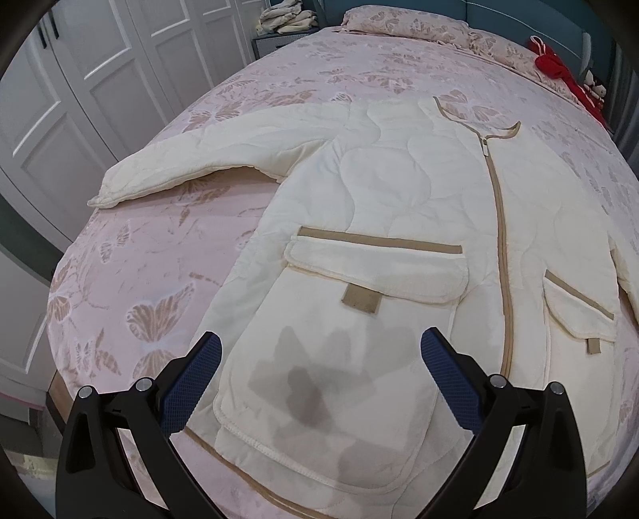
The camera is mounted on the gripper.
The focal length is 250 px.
pixel of the cream quilted jacket ... (399,207)
can see the pink bed ... Yes
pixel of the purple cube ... No purple cube visible
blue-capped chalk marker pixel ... Not in this picture
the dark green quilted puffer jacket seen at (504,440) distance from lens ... No dark green quilted puffer jacket in view
